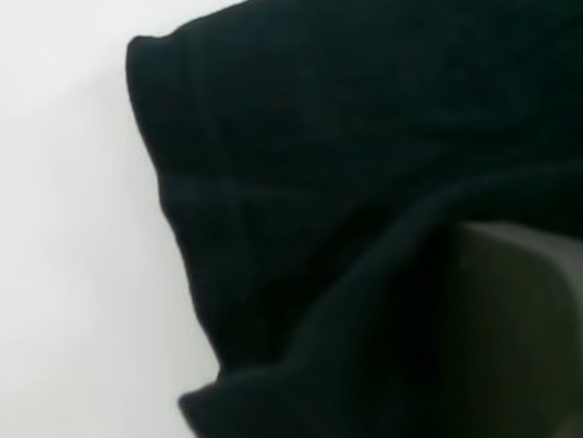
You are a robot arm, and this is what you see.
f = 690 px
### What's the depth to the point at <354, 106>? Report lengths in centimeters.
about 13.5 centimeters

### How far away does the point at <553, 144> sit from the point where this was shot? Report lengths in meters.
about 0.131 meters

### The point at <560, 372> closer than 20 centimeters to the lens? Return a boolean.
true

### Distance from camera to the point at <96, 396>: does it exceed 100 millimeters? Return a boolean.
true

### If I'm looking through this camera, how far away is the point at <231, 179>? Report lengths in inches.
about 5.5 inches

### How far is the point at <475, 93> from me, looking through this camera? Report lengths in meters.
about 0.132 meters

